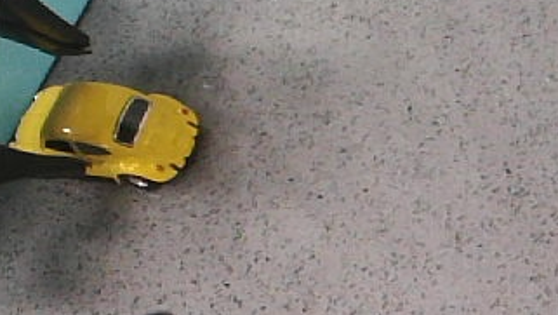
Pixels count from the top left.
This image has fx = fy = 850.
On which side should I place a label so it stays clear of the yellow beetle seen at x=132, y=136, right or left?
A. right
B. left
A

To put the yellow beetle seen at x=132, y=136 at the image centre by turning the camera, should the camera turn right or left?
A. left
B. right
A

